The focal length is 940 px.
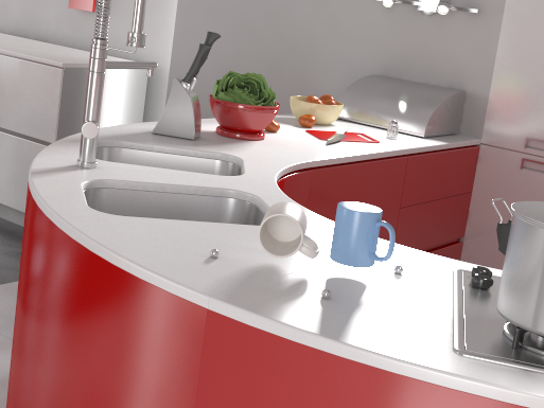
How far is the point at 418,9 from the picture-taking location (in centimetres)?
381

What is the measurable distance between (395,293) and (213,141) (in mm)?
1318

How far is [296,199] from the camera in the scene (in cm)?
273

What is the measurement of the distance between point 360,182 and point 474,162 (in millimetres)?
879

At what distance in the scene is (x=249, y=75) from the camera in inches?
119

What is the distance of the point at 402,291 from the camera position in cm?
165

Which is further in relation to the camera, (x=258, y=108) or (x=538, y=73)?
(x=538, y=73)

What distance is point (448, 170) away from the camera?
355cm

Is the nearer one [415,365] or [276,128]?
[415,365]

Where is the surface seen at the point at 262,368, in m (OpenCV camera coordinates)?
(-0.02, 0.25, 1.44)

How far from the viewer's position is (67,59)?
457cm

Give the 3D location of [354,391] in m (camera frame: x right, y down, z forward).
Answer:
(0.12, 0.26, 1.37)

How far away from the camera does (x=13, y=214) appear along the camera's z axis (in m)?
4.80

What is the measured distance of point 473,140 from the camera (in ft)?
12.1

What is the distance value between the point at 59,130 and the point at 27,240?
2.55 metres

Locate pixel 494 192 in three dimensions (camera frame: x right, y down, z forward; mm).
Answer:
(860, -49, 3734)

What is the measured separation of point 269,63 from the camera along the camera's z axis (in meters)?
4.28

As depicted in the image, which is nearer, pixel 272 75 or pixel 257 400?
pixel 257 400

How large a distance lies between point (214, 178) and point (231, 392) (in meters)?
0.93

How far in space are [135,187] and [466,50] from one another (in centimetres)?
197

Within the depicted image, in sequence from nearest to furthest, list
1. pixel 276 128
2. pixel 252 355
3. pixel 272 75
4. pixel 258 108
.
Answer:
pixel 252 355 → pixel 258 108 → pixel 276 128 → pixel 272 75

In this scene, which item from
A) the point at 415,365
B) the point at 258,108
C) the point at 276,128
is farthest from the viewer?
the point at 276,128

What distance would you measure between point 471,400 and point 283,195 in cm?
101
